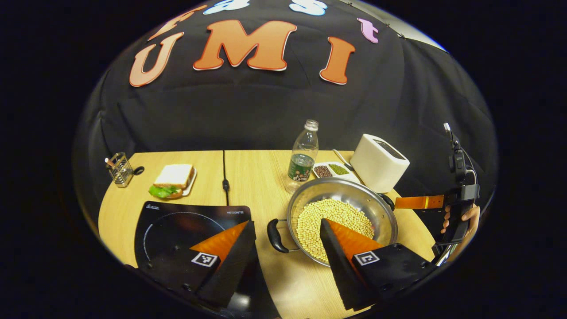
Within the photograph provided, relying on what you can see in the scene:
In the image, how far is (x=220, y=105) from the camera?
0.486m

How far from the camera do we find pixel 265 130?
0.598 m

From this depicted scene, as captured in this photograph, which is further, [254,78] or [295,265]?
[254,78]

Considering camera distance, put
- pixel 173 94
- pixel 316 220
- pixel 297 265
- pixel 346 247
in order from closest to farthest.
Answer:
pixel 346 247
pixel 297 265
pixel 316 220
pixel 173 94

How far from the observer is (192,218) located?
23.6cm

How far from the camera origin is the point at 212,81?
408 millimetres

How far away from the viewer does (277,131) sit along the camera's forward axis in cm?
61.3

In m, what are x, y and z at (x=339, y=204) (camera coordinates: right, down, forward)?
(0.163, 0.142, 0.368)

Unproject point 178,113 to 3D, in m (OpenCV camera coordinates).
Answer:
(-0.446, -0.229, 0.445)

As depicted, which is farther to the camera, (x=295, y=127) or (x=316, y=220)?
(x=295, y=127)

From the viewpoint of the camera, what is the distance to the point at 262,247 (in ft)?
0.817

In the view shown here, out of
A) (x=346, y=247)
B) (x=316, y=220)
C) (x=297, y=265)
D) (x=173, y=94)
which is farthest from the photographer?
(x=173, y=94)

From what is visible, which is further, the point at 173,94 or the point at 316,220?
the point at 173,94

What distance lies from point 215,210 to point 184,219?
7.8 centimetres

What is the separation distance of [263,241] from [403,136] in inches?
38.54

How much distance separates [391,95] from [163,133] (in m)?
1.235

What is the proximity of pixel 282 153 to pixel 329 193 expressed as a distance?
0.311 meters

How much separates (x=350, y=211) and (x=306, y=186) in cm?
16.1

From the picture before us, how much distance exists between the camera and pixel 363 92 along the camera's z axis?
546 millimetres

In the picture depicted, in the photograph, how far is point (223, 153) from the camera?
1.832 feet

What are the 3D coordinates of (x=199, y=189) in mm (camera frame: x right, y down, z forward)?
(-254, 99, 365)

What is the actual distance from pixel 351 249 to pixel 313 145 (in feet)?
0.921

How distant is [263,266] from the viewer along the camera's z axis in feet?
0.677
